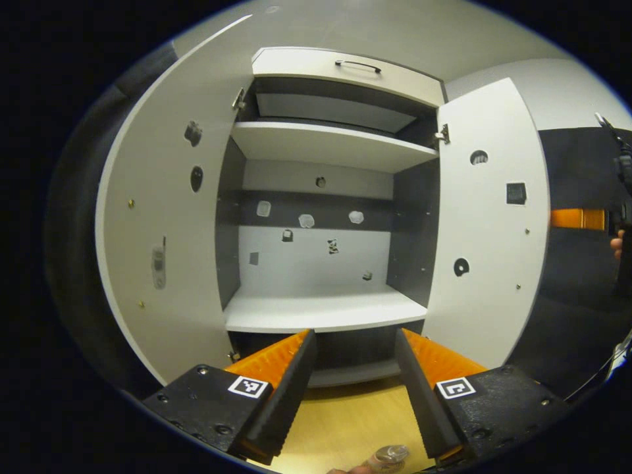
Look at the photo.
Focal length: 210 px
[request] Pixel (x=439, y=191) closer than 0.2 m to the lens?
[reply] No
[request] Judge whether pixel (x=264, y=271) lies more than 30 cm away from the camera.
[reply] Yes
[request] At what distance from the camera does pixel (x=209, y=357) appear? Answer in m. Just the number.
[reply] 0.244
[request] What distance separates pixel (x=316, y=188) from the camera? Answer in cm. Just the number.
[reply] 64.9
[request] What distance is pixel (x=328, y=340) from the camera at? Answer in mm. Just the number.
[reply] 575
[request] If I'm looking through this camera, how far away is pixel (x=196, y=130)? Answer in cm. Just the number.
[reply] 20.2
